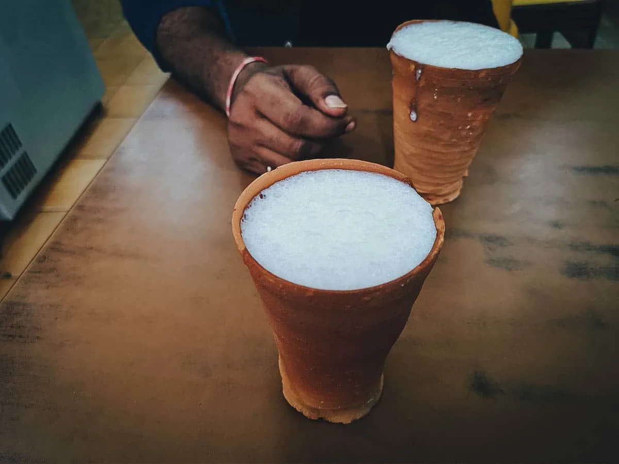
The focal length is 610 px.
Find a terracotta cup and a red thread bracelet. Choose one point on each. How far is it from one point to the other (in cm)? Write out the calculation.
Terracotta cup: at (332, 318), depth ≈ 22.9 cm
Red thread bracelet: at (235, 77), depth ≈ 46.0 cm
Difference across the image ≈ 16.3 cm
Depth difference = 46.0 - 22.9 = 23.1 cm
Distance = √(difference across the image² + depth difference²) = √(16.3² + 23.1²) = 28.3 cm
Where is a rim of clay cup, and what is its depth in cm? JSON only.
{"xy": [321, 166], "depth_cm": 27.9}
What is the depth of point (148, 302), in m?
0.34
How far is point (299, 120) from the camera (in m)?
0.39
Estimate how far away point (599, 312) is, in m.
0.32
